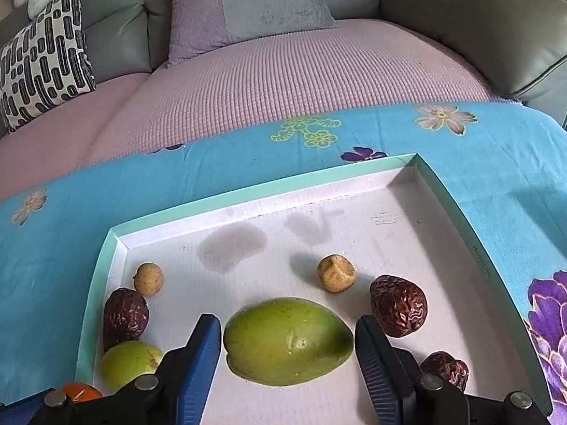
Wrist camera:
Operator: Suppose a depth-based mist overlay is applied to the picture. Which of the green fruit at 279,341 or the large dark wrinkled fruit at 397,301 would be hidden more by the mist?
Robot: the large dark wrinkled fruit
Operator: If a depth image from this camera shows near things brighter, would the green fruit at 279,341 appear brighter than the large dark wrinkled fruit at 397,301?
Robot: yes
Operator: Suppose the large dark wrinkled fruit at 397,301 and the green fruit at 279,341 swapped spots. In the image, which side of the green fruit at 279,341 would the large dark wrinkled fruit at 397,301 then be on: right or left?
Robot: left
